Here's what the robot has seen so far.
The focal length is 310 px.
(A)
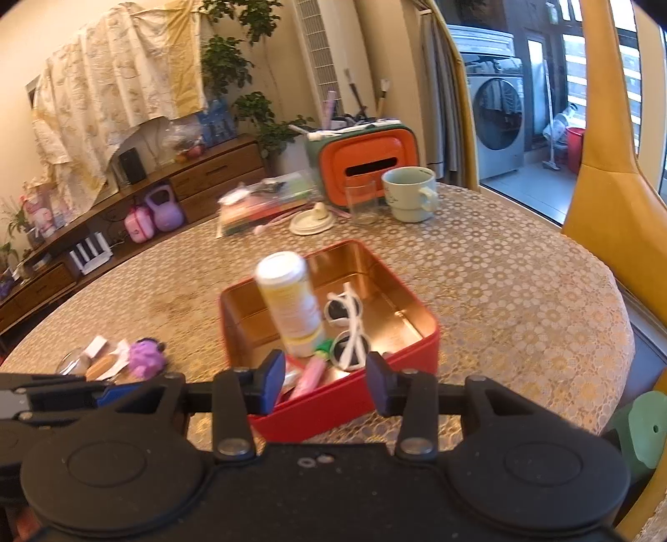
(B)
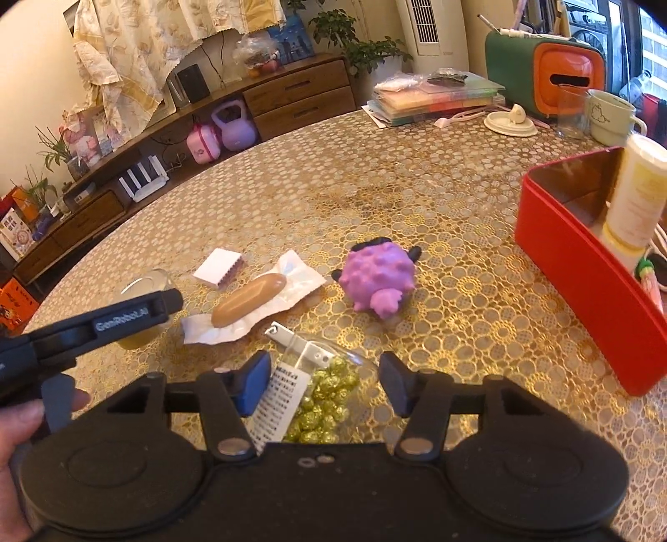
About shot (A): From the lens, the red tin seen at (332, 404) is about 232 millimetres away.
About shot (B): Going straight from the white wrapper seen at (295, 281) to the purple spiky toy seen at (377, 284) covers 82 millimetres.
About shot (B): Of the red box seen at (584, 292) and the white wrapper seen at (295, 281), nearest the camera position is the red box.
